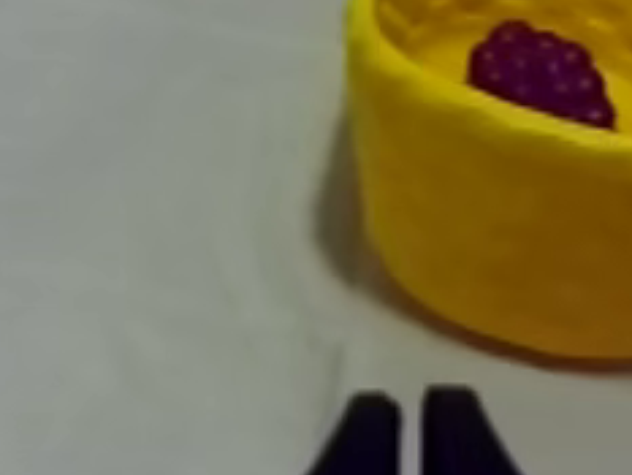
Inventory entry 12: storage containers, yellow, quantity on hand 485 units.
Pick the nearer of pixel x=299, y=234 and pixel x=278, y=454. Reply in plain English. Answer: It's pixel x=278, y=454.
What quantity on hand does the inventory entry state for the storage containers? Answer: 485 units
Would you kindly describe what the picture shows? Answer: The picture shows a round yellow container with a purple, bumpy object inside it, resting on a light grey surface, with two dark gripper tips visible at the bottom edge.
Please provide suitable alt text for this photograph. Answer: A yellow container holding a dark purple, bumpy object stands on a pale surface.
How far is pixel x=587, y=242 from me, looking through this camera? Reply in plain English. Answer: Around 31.2 centimeters.
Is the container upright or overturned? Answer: The container is upright.
